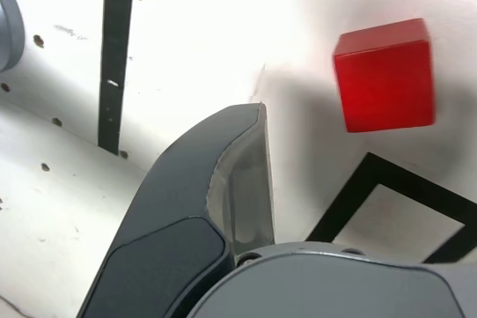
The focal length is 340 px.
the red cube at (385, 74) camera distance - 6 inches
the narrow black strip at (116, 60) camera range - 9 inches
